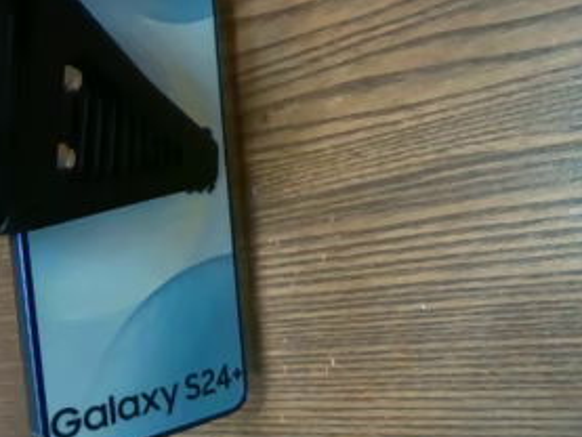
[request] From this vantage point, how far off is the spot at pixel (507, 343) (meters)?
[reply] around 0.205 m
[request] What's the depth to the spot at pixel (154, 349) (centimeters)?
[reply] around 22.6 cm
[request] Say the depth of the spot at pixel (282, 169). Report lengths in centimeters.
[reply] around 25.6 cm
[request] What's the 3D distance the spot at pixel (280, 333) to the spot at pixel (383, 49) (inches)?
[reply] around 4.3 in
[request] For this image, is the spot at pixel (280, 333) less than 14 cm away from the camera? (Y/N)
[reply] N
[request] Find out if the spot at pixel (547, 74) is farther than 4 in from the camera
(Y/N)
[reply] Y
